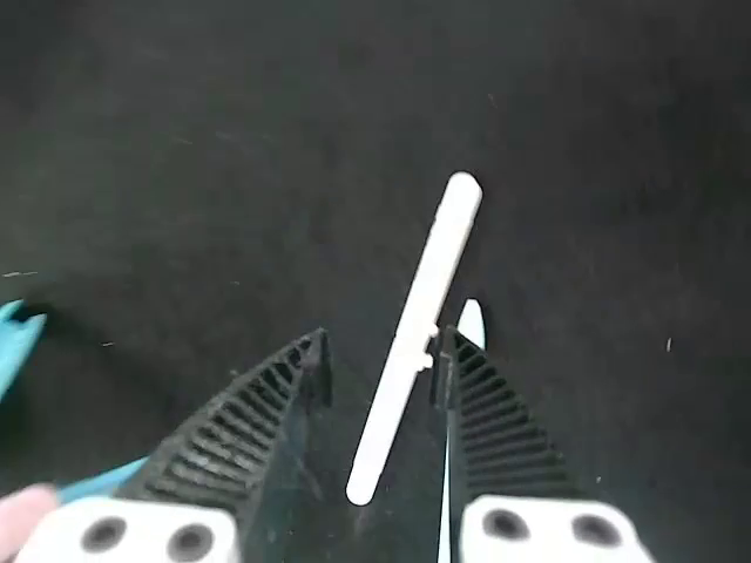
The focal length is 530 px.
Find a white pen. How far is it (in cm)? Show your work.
Pixel: (421, 330)
Edges: (361, 505), (471, 175)
Span in the image = sqrt((471 - 361)^2 + (505 - 175)^2) = 348 px
True span ≈ 15.1 cm
Distance from the camera = focal length * true span / span in the image = 530 * 15.1 / 348 = 23.0 cm
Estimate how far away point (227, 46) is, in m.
0.26
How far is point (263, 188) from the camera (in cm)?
25.3
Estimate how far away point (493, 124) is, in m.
0.22
